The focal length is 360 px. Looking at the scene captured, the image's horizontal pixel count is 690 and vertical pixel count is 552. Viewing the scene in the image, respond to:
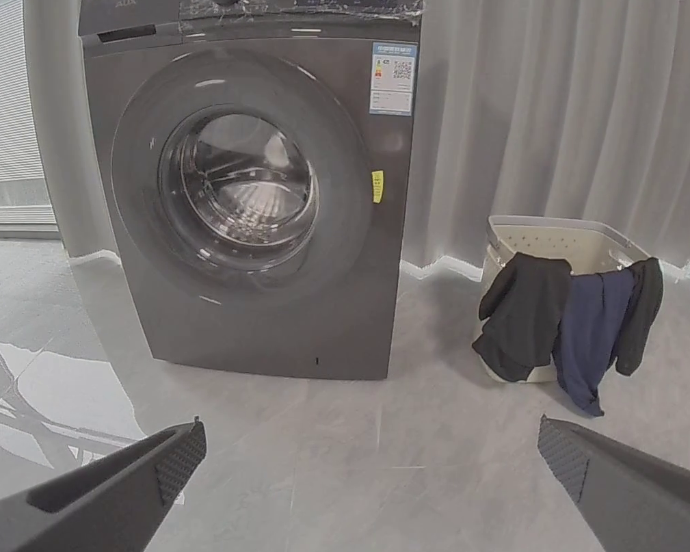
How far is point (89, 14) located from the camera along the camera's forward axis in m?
0.439

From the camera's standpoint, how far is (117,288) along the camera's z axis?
1155 mm

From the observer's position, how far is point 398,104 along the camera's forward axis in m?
0.513

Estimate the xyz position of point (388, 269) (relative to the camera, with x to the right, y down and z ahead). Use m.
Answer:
(0.081, -0.011, 0.670)

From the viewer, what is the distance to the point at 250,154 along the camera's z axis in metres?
0.635

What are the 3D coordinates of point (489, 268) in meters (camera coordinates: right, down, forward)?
(0.344, -0.015, 0.812)

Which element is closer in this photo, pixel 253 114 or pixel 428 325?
pixel 253 114

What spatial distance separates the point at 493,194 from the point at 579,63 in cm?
52.2

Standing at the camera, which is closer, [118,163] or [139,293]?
[118,163]

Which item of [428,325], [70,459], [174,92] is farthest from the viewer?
[428,325]

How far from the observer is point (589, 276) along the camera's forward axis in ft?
2.112

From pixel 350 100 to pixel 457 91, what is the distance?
64.6 centimetres

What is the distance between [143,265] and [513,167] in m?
1.098

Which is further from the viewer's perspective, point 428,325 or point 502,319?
point 428,325

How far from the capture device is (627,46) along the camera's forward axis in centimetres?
81.5

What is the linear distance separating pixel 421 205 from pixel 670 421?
978 millimetres

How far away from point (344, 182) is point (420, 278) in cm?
75.0

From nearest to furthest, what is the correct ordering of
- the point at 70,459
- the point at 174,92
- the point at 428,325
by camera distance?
1. the point at 174,92
2. the point at 70,459
3. the point at 428,325

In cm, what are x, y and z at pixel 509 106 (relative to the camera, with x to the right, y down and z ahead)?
(51.3, -52.6, 96.8)

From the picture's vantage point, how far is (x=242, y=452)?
67.4 centimetres

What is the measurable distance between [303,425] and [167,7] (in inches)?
32.40

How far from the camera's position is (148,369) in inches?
33.41

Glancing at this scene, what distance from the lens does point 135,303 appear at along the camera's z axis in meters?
0.763
